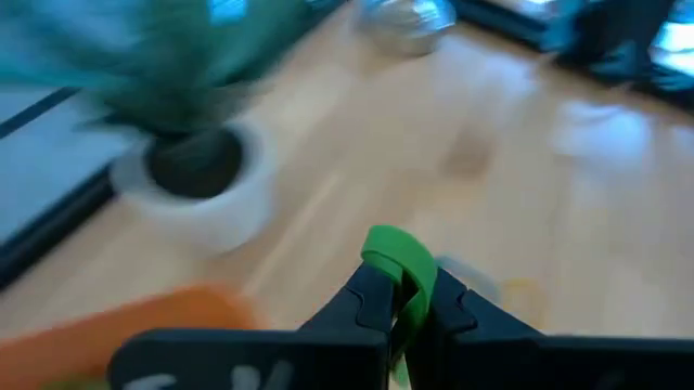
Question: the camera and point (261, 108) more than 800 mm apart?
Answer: No

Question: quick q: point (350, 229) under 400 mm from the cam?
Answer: Yes

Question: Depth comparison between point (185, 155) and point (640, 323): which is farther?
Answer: Point (640, 323)

